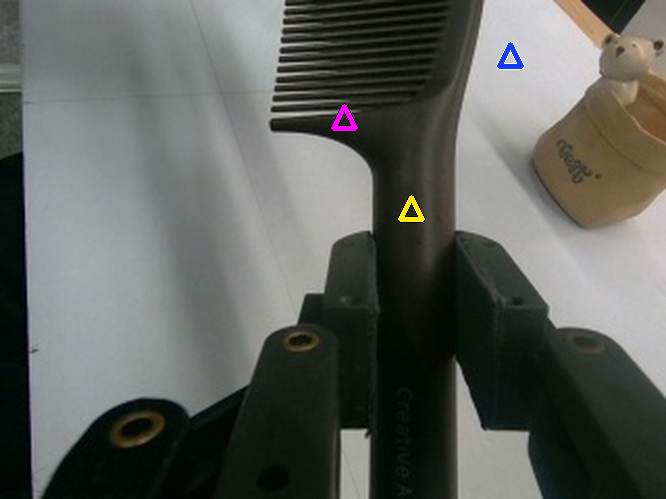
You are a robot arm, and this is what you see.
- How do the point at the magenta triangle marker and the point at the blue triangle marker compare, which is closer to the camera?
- the point at the magenta triangle marker
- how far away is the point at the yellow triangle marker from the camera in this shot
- 84 mm
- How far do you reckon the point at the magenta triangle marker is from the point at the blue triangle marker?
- 385 mm
